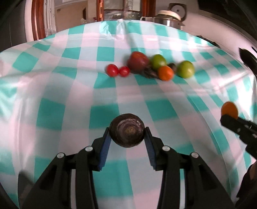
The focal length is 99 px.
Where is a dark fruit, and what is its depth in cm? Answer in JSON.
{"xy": [127, 130], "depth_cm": 10.4}
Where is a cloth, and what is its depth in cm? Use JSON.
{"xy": [64, 83], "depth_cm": 17.2}
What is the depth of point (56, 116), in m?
0.159
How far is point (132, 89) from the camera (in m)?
0.238
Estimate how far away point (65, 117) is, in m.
0.172
